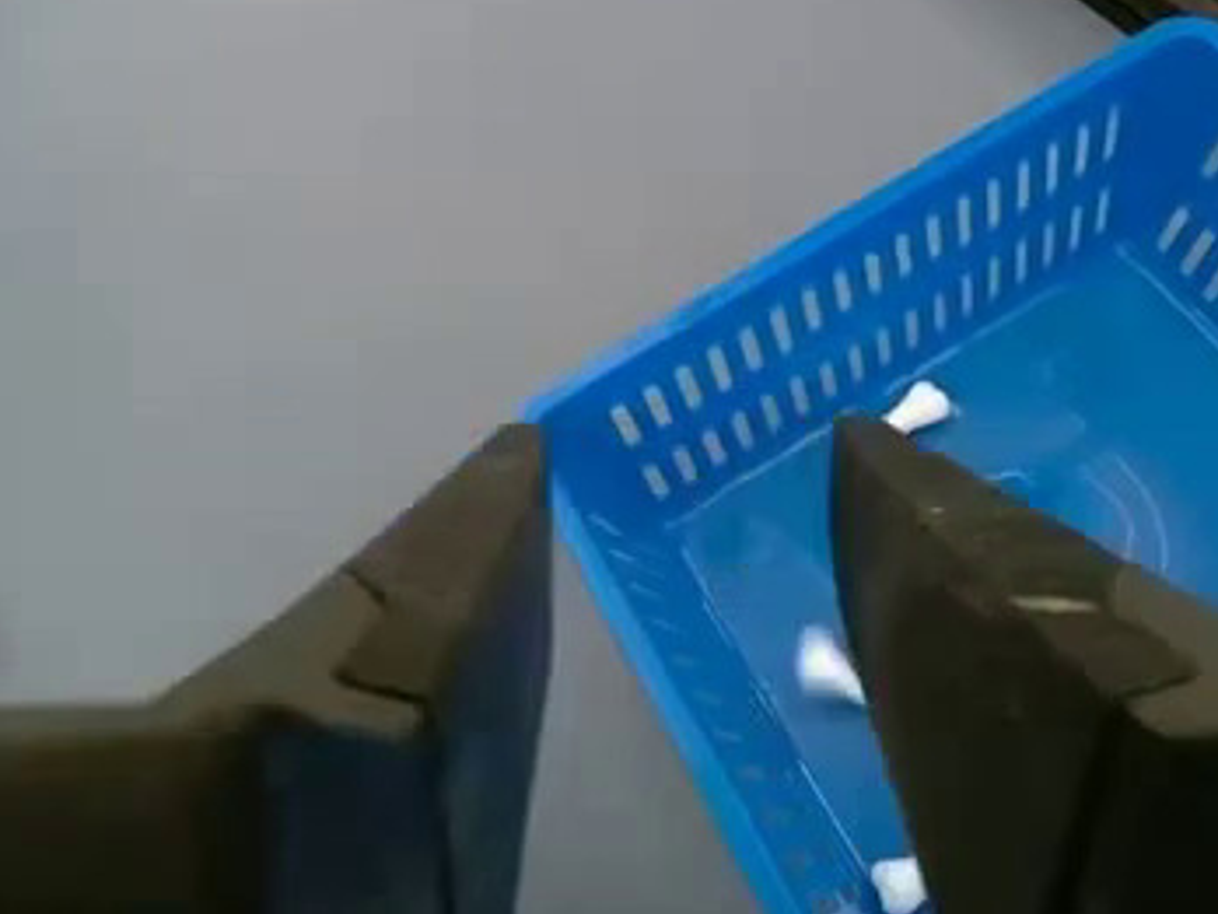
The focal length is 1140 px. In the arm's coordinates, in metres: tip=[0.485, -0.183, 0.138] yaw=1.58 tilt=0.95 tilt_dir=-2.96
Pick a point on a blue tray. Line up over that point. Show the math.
Blue tray: at (1216, 425)
Going straight down, the gripper lands at: (789, 748)
Offset right in the image: about 0.091 m
Offset up in the image: about 0.058 m
Image right, in the arm's axes = (cos(yaw), sin(yaw)) = (cos(1.58), sin(1.58)) = (-0.009, 1.000)
Image up, in the arm's axes = (-sin(yaw), cos(yaw)) = (-1.000, -0.009)
Move = offset right * image right + offset up * image up = 0.091 * (-0.009, 1.000) + 0.058 * (-1.000, -0.009) = (-0.059, 0.090) m
New position = tip + move = (0.485, -0.183) + (-0.059, 0.090) = (0.426, -0.093) m
Distance to move = sqrt((-0.059)^2 + 0.090^2) = 0.108 m
Lined up to begin with (within 0.02 m)? 0.108 >= 0.02, so no
